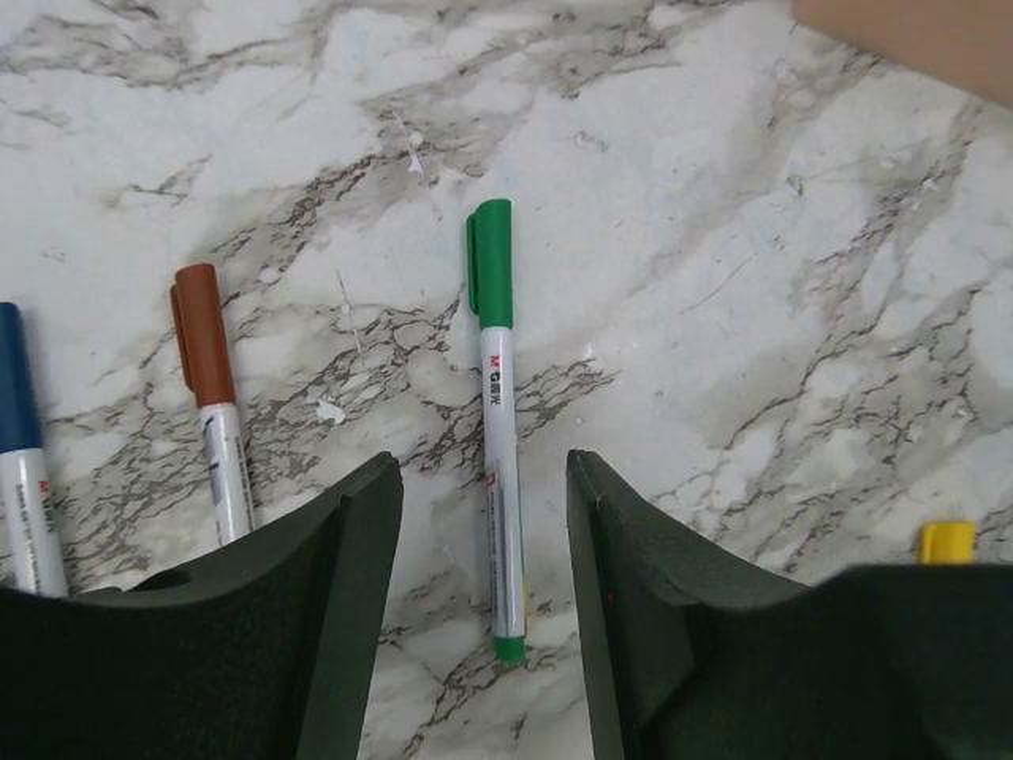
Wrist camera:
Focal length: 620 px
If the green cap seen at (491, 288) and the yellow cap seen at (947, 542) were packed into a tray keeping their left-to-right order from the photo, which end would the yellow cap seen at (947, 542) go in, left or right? Right
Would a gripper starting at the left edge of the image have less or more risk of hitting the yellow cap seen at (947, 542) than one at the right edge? Less
